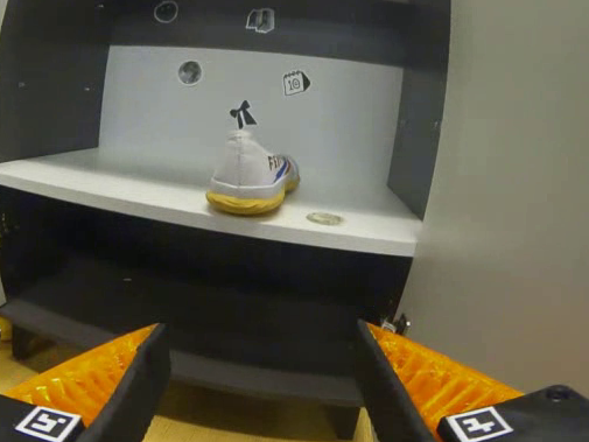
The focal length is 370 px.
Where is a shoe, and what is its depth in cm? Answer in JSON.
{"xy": [254, 179], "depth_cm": 30.4}
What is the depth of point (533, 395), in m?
0.061
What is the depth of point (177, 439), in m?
0.321
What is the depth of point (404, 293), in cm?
29.8
